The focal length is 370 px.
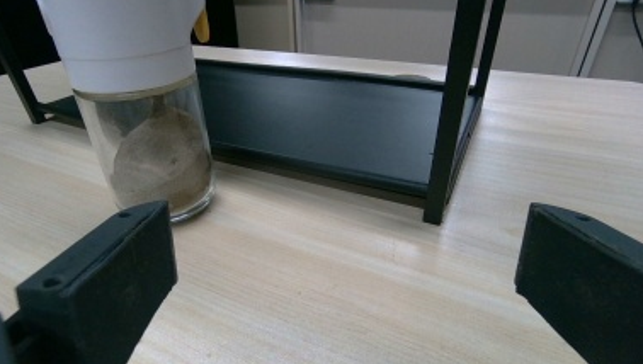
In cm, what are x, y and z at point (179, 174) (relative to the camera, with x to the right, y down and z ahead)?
(-9.7, -0.5, 25.0)

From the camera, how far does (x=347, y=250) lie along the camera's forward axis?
24.4 cm

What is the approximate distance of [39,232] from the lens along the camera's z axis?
0.262 metres

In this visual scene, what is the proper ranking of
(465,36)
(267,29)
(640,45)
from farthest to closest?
(267,29) > (640,45) > (465,36)

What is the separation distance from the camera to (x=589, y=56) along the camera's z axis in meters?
1.340

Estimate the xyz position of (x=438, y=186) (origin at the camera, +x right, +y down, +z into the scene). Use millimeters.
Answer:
(79, 3, 255)

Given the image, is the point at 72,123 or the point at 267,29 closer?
the point at 72,123

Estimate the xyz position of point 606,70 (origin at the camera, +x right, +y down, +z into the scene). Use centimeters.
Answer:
(101.1, -39.5, 134.6)

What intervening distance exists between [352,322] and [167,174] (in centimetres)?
15.3

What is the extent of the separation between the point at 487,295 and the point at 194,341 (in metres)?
0.162

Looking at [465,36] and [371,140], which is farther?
[371,140]

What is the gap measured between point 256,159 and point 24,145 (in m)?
0.270

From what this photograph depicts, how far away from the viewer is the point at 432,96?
18.25 inches

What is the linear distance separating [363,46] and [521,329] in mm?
1687

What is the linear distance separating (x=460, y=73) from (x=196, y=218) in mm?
203

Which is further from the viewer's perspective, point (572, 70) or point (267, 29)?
point (267, 29)

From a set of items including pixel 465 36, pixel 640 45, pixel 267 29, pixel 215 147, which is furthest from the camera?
pixel 267 29

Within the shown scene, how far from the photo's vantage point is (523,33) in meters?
1.397

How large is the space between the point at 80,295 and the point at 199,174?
214mm

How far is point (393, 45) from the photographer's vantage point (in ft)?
5.443

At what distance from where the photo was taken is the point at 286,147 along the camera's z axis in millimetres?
352

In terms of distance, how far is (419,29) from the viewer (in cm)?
158.2

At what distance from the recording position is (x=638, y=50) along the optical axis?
4.221 ft
